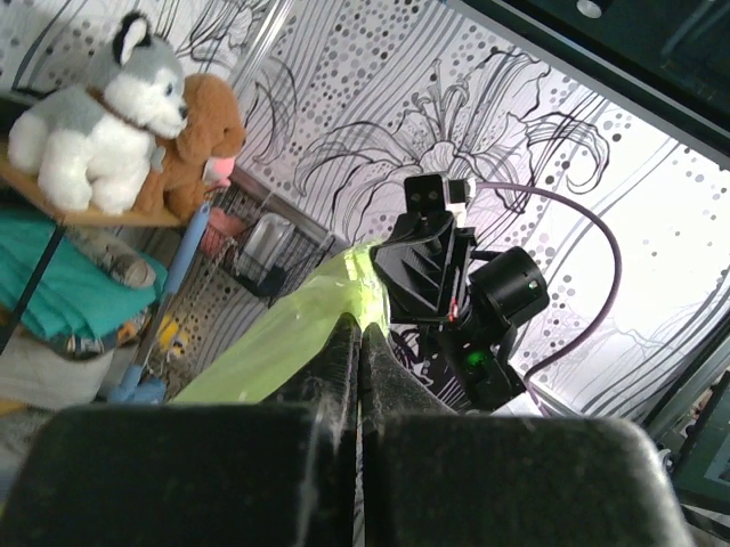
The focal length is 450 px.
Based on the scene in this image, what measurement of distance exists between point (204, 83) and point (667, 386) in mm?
916

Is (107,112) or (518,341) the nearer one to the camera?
(107,112)

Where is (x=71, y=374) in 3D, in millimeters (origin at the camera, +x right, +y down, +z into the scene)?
(-447, 143, 667)

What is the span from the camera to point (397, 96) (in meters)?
0.874

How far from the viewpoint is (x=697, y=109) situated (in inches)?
121.98

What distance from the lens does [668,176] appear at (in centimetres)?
76.0

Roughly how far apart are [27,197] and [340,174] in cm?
54.7

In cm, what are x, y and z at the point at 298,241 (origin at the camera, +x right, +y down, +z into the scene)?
(-14.0, -8.2, 92.7)

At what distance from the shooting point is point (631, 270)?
30.93 inches

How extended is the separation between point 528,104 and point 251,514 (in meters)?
0.906

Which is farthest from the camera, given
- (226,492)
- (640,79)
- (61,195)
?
(640,79)

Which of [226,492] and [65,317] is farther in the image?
[65,317]

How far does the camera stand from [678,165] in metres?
0.755

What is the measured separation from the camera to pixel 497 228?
84.2cm

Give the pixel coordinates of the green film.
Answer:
(285, 331)

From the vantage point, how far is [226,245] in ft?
2.615

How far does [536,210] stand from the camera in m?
0.820

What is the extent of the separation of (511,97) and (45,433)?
0.909 m
